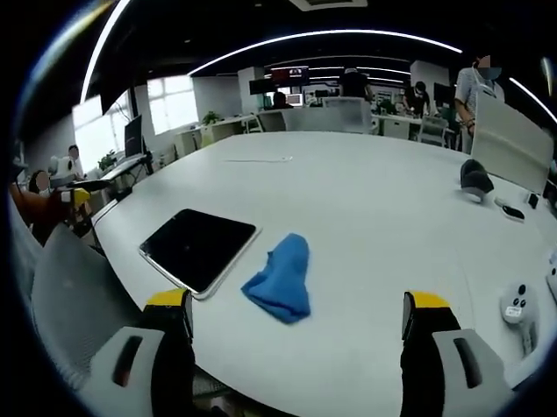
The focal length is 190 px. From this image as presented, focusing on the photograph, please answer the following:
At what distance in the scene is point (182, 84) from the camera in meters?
3.744

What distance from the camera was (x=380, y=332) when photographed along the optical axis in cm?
14.0

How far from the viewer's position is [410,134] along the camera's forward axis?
2184 millimetres

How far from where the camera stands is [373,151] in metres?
0.651

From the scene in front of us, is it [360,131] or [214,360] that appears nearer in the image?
[214,360]

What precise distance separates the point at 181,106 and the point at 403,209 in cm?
538.2

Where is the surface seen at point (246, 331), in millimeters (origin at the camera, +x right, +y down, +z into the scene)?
(-37, 134, 168)

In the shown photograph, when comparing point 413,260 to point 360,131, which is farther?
point 360,131

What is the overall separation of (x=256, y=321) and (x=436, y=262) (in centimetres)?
26.3

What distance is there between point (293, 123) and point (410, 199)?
1169 mm

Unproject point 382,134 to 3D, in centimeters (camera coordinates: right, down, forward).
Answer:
(157.6, -114.3, 233.1)

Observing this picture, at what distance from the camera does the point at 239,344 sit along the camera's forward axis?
154mm

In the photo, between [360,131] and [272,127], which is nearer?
[360,131]

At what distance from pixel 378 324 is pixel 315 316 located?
0.072m

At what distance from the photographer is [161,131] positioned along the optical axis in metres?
3.687

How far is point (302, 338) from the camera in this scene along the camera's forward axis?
15.5 centimetres

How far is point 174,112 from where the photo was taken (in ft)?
12.515

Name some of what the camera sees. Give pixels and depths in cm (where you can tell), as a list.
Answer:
- dark mirror (197,246)
- white bench (366,215): 31.4 cm
- blue cleaning cloth (282,278): 20.2 cm
